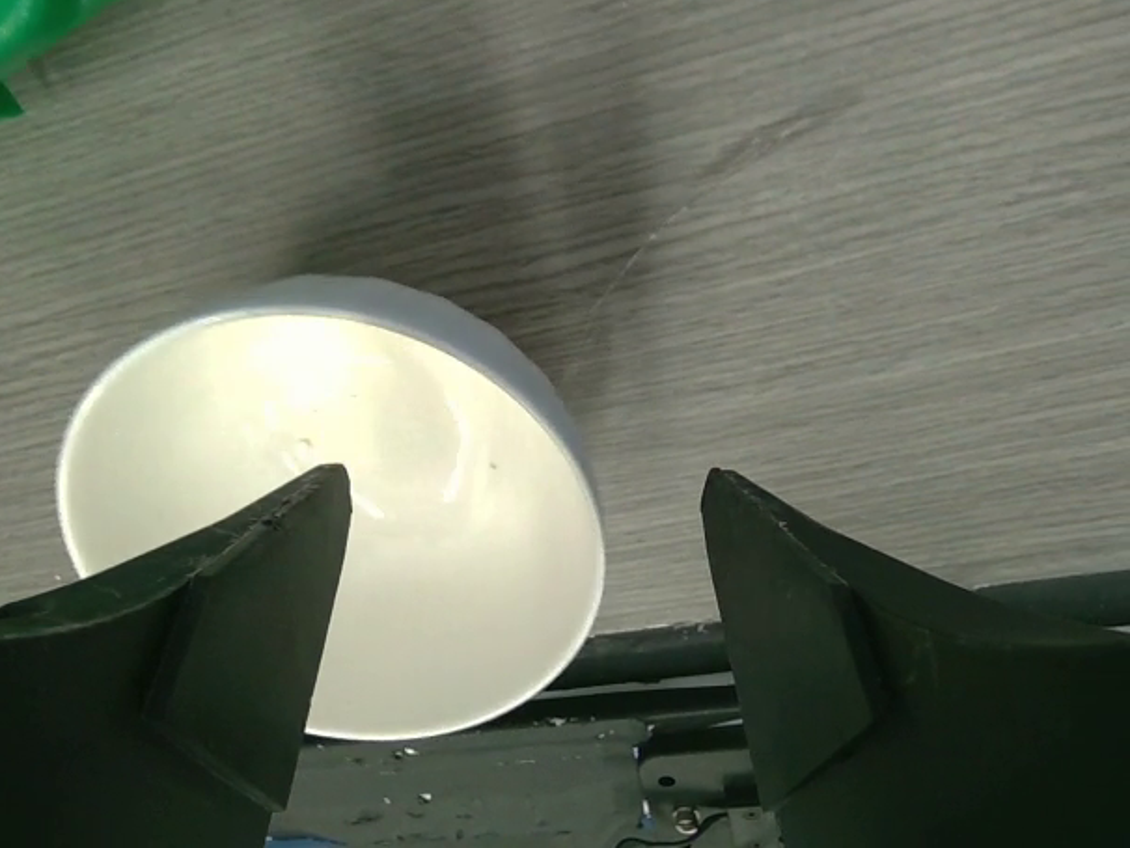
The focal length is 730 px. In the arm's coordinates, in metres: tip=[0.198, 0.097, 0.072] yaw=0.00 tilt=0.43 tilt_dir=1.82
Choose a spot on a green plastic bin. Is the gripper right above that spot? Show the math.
Green plastic bin: pixel (4, 4)
Spot straight below the gripper: (551, 369)
Error right in the picture ≈ -0.082 m
Error up in the picture ≈ 0.088 m
Picture right, in the arm's axes = (cos(yaw), sin(yaw)) = (cos(0.00), sin(0.00)) = (1.000, 0.000)
Picture up, in the arm's axes = (-sin(yaw), cos(yaw)) = (0.000, 1.000)
Move = error right × picture right + error up × picture up = -0.082 × (1.000, 0.000) + 0.088 × (0.000, 1.000) = (-0.082, 0.088) m
New position = tip + move = (0.198, 0.097) + (-0.082, 0.088) = (0.116, 0.185) m
Length of the move = √((-0.082)² + 0.088²) = 0.120 m
Lined up (within 0.02 m)? 0.120 ≥ 0.02, so no
